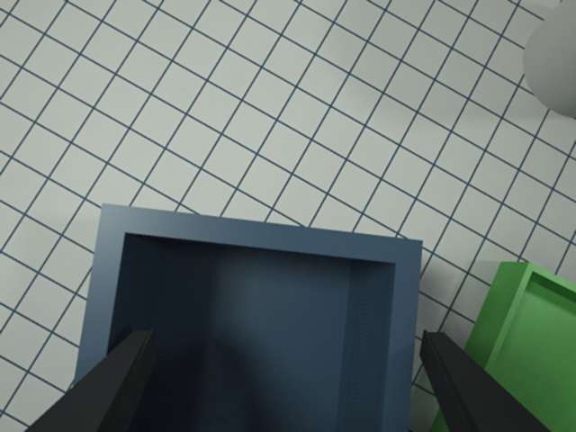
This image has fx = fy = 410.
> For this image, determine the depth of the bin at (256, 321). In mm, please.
162 mm.
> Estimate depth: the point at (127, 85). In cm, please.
17.1 cm.
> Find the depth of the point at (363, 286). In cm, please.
14.3 cm.
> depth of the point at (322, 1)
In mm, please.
180 mm.
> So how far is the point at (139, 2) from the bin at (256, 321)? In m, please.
0.141 m.
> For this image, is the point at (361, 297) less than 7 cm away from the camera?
No.
